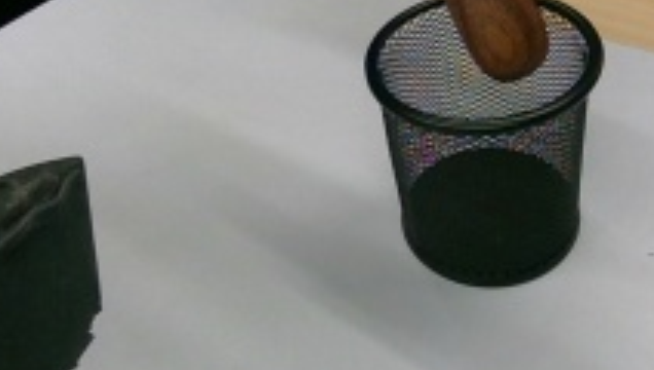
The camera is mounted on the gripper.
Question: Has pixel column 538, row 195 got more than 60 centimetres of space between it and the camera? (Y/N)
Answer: N

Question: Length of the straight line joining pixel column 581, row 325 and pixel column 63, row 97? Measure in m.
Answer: My estimate is 0.360 metres.

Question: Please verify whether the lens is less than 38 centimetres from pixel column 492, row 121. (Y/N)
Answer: Y

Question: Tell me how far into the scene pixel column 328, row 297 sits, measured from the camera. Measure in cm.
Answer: Approximately 30.7 centimetres.

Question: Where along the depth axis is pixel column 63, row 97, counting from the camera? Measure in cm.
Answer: Estimated at 46.1 centimetres.

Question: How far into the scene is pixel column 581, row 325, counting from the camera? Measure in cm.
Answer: 27.2 centimetres from the camera.

